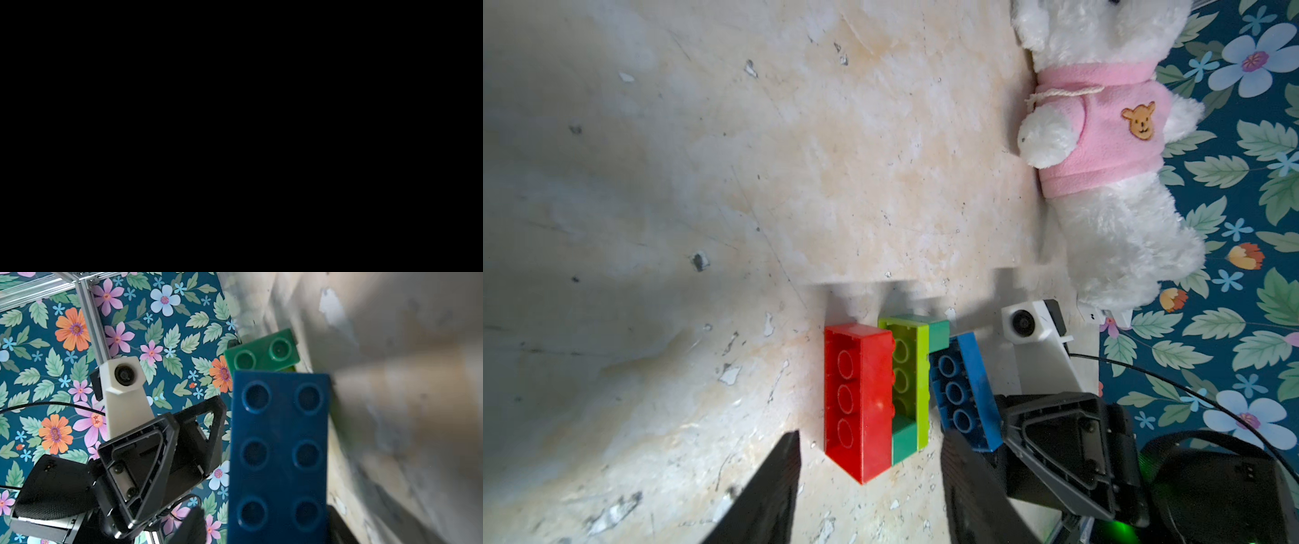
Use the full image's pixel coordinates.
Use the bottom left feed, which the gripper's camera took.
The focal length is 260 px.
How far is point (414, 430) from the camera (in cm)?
5.2
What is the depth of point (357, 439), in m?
0.082
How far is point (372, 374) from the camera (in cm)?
6.1
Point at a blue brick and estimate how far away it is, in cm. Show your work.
Pixel: (277, 466)
Edge pixels: (229, 482), (326, 485)
Size in pixels = sqrt((326 - 229)^2 + (485 - 482)^2) = 97 px
True size ≈ 2.9 cm
Depth = focal length * true size / size in pixels = 260 * 2.9 / 97 = 7.8 cm
